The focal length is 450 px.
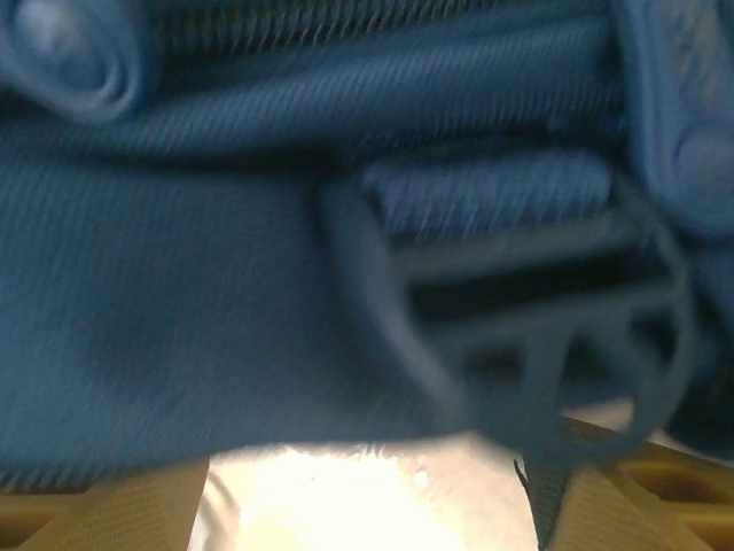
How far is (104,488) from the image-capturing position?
6.3 centimetres

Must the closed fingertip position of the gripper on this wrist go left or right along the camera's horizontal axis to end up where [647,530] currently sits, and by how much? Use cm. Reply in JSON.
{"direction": "right", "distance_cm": 3.5}

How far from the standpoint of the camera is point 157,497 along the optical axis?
0.242ft

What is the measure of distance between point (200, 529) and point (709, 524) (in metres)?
0.182

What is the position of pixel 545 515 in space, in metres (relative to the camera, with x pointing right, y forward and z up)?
(0.034, 0.084, -0.046)

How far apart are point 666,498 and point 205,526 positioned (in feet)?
0.562

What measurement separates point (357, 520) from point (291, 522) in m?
0.027

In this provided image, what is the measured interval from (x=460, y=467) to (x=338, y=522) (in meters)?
0.049

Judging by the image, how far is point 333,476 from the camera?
163 millimetres

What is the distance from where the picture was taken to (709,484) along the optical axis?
6.5cm

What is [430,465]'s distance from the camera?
148mm

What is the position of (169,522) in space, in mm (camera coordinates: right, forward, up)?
(-34, 78, -43)

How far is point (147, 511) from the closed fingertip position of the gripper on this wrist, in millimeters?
42

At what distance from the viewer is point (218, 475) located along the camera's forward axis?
18.5 cm

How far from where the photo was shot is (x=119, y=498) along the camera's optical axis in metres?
0.063

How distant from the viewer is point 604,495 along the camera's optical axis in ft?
0.213

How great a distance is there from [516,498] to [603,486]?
79 mm

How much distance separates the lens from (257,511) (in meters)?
0.173

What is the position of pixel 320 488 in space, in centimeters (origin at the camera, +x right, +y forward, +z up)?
(-1.6, 16.4, -7.9)

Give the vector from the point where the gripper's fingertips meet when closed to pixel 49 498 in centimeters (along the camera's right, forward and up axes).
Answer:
(-4.4, -3.2, 0.3)

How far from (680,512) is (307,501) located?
13.4 cm
